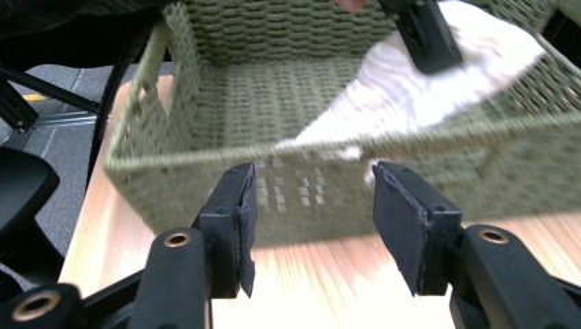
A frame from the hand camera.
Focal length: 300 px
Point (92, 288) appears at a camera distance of 9.0 inches.
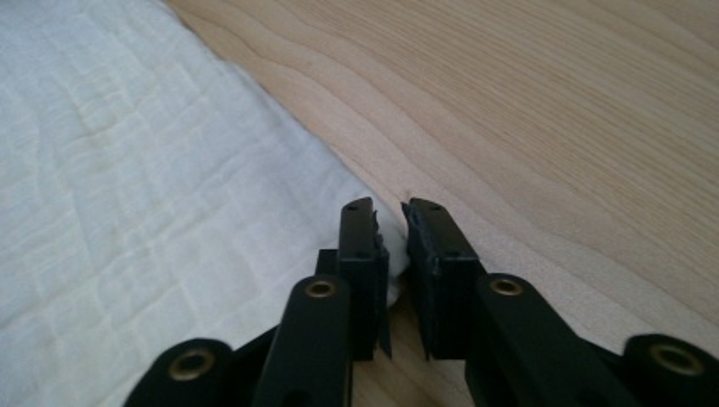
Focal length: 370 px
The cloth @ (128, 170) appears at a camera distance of 5.4 inches.
